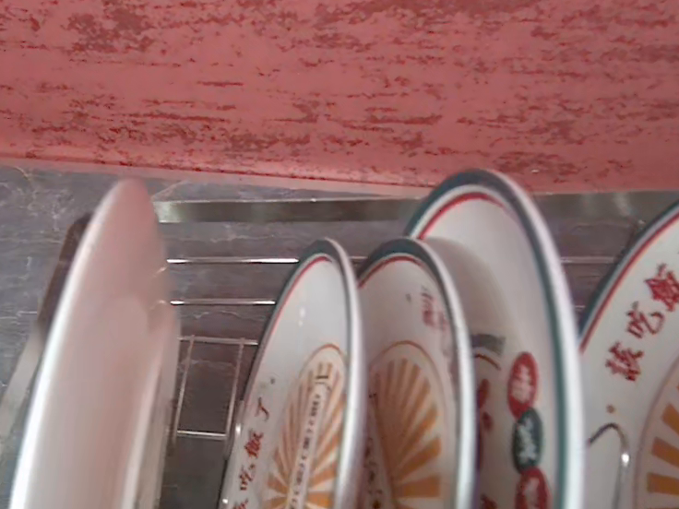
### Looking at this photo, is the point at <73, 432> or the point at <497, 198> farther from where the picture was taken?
point at <497, 198>

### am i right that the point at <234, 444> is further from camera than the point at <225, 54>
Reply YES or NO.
NO

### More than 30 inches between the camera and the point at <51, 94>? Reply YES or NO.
NO

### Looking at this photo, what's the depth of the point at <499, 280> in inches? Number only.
7.4

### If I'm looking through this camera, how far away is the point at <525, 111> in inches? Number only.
18.4

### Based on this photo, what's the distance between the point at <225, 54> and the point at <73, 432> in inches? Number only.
14.1

